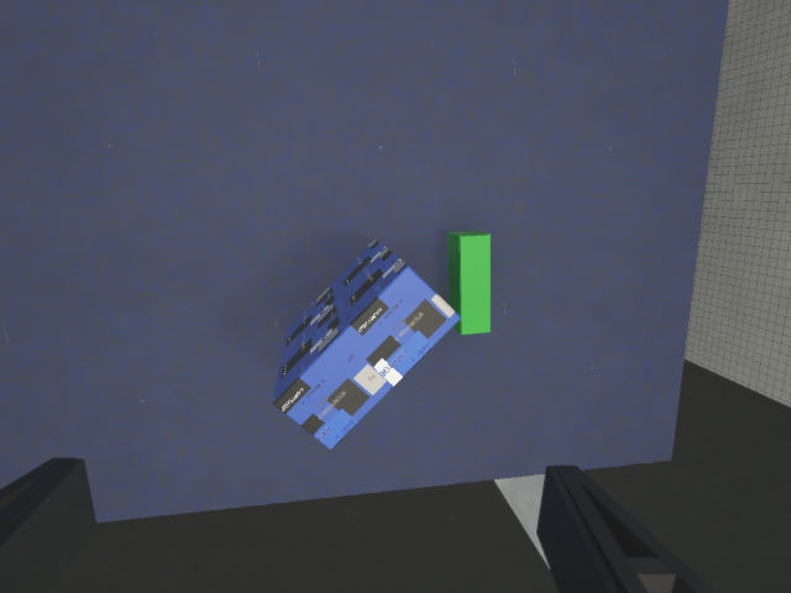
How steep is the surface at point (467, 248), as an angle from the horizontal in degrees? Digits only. 1
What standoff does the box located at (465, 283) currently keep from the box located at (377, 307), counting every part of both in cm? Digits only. 2.8
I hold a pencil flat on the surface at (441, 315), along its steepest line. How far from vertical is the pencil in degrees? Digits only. 90
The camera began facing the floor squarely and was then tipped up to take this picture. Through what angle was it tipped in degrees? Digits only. 16
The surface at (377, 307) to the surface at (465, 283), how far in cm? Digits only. 12.1
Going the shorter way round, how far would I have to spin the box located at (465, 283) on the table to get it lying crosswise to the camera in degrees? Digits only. 87
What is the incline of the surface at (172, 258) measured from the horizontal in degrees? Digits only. 0
